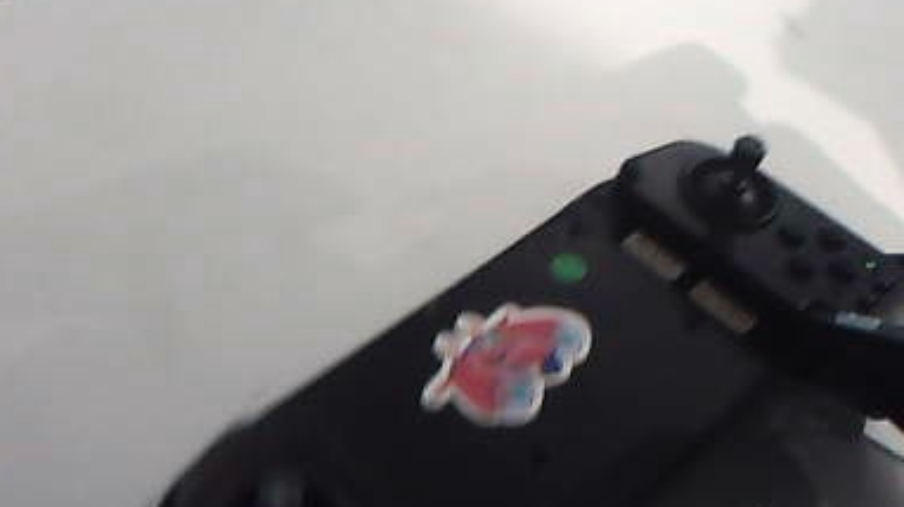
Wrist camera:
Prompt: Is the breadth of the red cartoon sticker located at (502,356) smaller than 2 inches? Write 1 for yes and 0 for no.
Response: 1

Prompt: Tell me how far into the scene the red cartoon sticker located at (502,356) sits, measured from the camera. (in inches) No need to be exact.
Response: 11

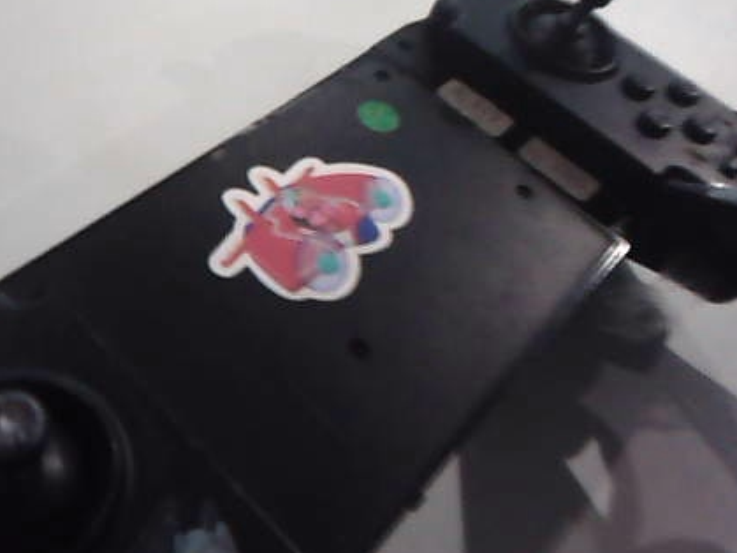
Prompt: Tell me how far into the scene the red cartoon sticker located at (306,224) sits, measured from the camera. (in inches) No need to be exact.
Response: 7

